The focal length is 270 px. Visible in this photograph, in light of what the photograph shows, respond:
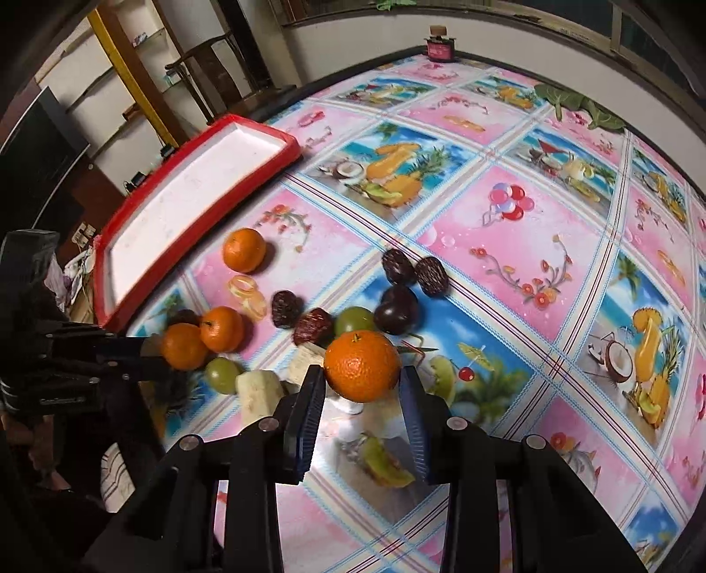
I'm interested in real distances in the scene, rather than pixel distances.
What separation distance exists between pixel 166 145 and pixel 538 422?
206.7 centimetres

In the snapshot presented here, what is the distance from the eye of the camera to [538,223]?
18.1cm

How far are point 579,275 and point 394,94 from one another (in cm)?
35.2

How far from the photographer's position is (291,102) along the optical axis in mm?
366

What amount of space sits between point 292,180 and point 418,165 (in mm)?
128

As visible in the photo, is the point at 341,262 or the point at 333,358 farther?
the point at 341,262

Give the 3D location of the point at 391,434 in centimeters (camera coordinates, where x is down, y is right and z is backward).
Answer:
(7.6, 1.8, -14.3)

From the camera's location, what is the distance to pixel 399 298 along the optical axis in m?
0.154

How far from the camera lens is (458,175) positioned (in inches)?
8.55

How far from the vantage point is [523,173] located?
0.676ft

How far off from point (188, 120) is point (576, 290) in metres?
2.277

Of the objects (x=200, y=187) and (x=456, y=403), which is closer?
(x=456, y=403)

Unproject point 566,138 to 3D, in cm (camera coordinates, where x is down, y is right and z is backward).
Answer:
(-21.4, 26.7, -22.5)

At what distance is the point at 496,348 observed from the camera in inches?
5.99

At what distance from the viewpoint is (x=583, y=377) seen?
0.424 ft

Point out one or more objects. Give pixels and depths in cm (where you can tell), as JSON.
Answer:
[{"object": "small jar", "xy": [438, 46]}, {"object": "patterned tablecloth", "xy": [507, 247], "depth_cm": 17.9}]

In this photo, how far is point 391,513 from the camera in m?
0.122

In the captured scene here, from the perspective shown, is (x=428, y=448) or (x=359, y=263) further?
(x=359, y=263)
